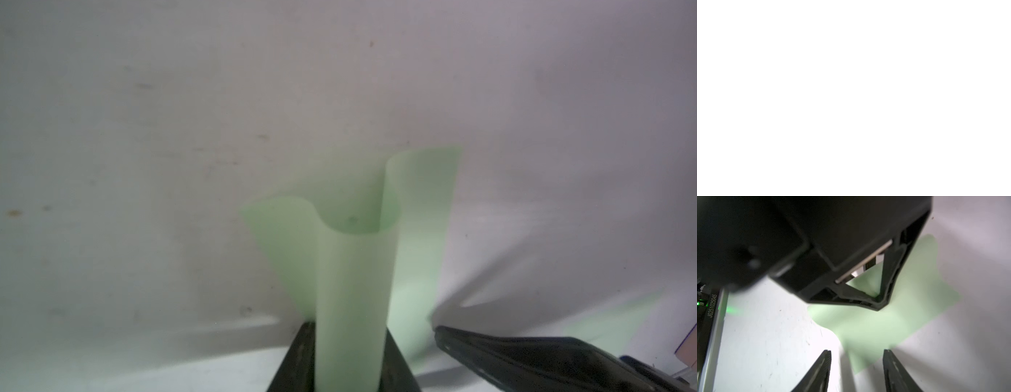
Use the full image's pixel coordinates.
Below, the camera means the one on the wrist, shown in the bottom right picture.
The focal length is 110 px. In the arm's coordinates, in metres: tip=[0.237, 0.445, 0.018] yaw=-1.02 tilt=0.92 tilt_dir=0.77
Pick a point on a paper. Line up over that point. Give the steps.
Paper: at (883, 321)
Where the gripper would land: (859, 355)
Error right in the image ≈ 0.026 m
Error up in the image ≈ 0.029 m
Image right, in the arm's axes = (cos(yaw), sin(yaw)) = (cos(-1.02), sin(-1.02)) = (0.523, -0.852)
Image up, in the arm's axes = (-sin(yaw), cos(yaw)) = (0.852, 0.523)
Move = error right * image right + error up * image up = 0.026 * (0.523, -0.852) + 0.029 * (0.852, 0.523) = (0.038, -0.007) m
New position = tip + move = (0.237, 0.445) + (0.038, -0.007) = (0.275, 0.438) m
Length of the move = sqrt(0.038^2 + (-0.007)^2) = 0.039 m
Lined up before moving (within 0.02 m)? 0.039 >= 0.02, so no
